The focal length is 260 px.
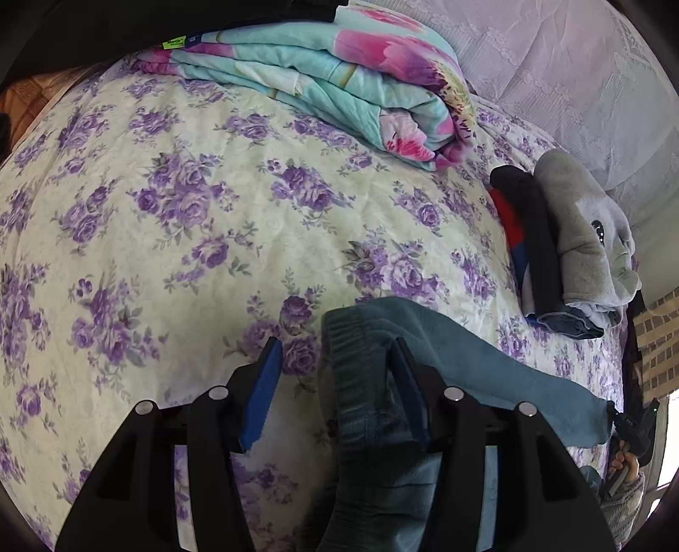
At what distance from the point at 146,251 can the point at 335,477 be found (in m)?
0.157

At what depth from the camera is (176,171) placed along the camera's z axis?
0.464 feet

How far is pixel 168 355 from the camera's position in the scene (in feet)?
0.337

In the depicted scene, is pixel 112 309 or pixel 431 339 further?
pixel 431 339

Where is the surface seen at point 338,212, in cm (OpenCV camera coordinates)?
(0.2, -4.6, 17.4)

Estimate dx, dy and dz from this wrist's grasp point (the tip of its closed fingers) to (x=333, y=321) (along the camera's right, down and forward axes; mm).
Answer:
(-1, -13, 5)

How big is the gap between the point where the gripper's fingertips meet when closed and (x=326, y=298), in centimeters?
2.9

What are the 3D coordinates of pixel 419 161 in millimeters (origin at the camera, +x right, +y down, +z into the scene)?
(81, -116, 228)

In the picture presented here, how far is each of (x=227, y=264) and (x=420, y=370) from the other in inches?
4.29

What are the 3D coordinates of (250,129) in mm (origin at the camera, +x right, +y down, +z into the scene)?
(-69, -121, 179)

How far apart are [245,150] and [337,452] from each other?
0.204 m

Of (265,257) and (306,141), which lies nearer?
(265,257)

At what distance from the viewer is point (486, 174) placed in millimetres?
349

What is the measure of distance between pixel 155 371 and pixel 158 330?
0.020 m

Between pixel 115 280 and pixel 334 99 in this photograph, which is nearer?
pixel 115 280

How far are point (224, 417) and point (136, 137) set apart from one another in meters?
0.211

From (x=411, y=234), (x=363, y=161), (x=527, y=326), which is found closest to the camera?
(x=411, y=234)

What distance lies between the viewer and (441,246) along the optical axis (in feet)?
0.636

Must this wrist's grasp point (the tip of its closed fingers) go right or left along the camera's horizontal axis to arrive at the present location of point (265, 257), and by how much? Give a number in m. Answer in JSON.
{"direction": "left", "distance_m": 0.040}

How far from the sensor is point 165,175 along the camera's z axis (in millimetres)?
138

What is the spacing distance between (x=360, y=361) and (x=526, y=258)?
26.3 cm

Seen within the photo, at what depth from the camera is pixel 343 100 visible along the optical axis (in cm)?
19.9

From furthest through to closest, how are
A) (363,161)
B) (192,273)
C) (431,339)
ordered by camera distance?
(363,161) > (431,339) > (192,273)

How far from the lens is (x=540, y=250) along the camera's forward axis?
228mm

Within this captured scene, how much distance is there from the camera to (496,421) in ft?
0.204

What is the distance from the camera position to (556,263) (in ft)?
0.674

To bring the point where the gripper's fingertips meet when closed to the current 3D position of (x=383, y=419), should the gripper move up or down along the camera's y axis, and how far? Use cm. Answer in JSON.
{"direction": "down", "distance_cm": 3.1}
